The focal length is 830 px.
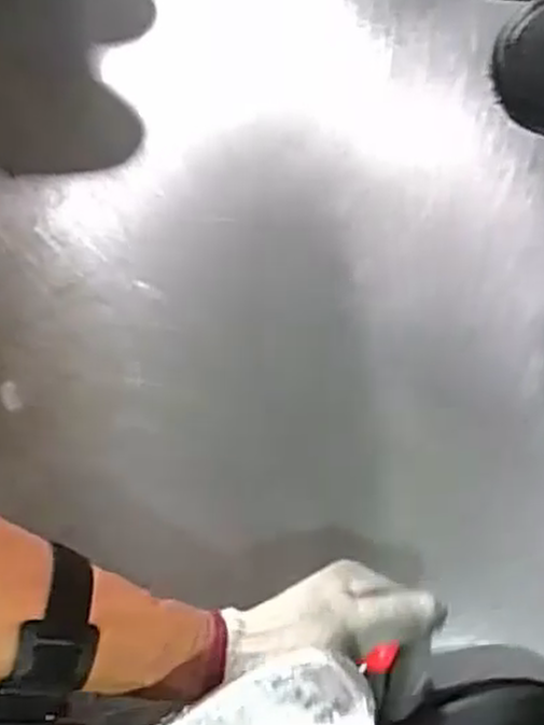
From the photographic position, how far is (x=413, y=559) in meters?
0.539

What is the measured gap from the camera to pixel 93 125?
71.5 cm

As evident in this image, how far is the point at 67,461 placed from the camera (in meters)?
0.592

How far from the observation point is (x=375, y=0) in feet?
2.314

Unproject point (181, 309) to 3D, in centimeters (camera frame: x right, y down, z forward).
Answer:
(-6.3, -3.5, 63.6)

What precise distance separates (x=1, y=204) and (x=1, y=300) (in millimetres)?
77

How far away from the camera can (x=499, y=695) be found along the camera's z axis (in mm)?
444

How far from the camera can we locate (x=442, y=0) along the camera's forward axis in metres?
0.678

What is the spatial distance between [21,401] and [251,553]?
0.197 metres

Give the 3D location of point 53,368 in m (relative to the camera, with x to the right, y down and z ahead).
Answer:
(-0.151, 0.009, 0.621)

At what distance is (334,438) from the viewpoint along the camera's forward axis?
22.76 inches

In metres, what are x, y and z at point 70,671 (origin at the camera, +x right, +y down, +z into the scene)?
(-0.095, 0.150, 0.402)

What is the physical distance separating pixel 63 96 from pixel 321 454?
0.372 meters

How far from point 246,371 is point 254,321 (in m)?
0.039

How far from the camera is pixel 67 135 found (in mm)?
722

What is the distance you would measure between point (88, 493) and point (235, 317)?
0.163m

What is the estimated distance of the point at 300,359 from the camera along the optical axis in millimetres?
603

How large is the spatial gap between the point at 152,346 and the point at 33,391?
8.7 centimetres
